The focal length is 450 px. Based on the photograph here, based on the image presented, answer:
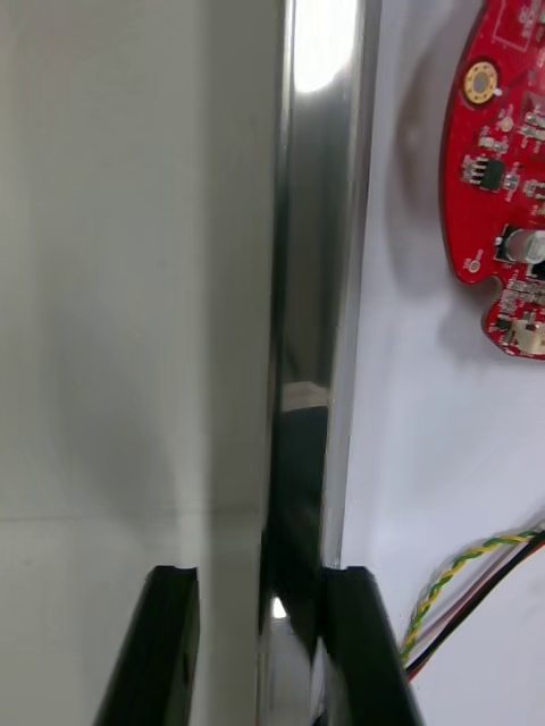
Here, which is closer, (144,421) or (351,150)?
(351,150)

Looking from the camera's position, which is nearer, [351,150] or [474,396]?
[351,150]

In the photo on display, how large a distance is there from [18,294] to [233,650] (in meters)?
0.113

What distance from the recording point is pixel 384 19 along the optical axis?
0.082 meters

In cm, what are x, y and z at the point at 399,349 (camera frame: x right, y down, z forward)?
(3.1, -0.3, 10.4)

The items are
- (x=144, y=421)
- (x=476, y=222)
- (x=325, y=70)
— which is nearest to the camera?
(x=325, y=70)

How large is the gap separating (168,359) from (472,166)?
70 mm

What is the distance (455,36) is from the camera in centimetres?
8.5

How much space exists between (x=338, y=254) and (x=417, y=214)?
0.035 m

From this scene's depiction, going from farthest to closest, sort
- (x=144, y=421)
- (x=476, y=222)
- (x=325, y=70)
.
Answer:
(x=144, y=421) → (x=476, y=222) → (x=325, y=70)

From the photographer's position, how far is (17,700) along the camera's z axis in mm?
126

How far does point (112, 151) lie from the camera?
8.5 centimetres

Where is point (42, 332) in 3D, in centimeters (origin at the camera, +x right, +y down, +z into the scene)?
(-4.7, -0.6, 9.4)

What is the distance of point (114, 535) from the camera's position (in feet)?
0.368

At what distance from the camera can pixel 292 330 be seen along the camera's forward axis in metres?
0.073

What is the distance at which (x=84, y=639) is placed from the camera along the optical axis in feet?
0.400

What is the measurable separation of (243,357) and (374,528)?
2.33 inches

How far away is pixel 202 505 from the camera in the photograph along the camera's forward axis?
112 millimetres

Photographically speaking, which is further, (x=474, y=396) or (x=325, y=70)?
(x=474, y=396)

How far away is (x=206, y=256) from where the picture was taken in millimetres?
93

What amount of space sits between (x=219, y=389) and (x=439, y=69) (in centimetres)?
7.9

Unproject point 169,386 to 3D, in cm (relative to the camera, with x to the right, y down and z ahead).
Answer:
(-2.1, 0.5, 10.1)
